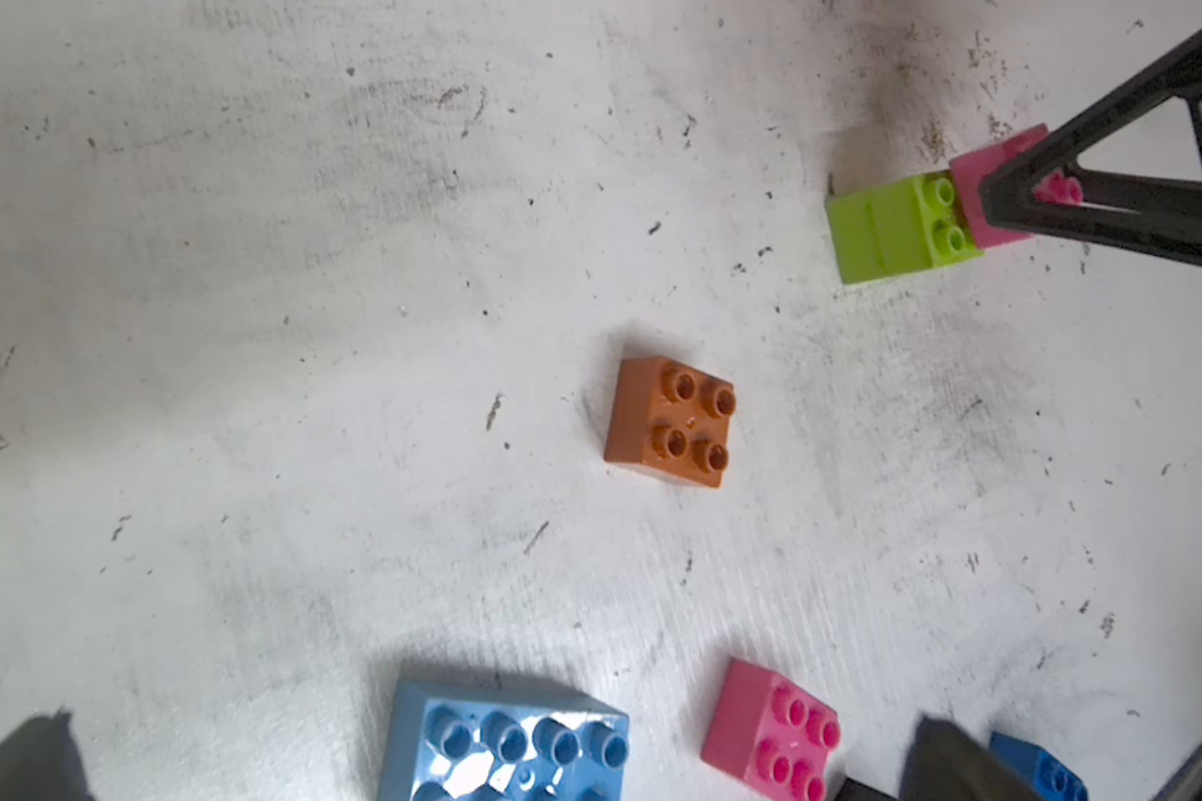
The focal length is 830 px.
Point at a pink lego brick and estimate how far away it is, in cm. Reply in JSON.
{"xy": [772, 741], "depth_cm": 25.3}
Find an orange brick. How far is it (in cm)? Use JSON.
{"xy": [673, 406], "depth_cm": 25.0}
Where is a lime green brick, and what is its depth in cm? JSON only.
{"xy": [895, 225], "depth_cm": 30.5}
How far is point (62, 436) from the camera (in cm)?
19.0
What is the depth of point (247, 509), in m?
0.207
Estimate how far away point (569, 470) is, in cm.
25.3
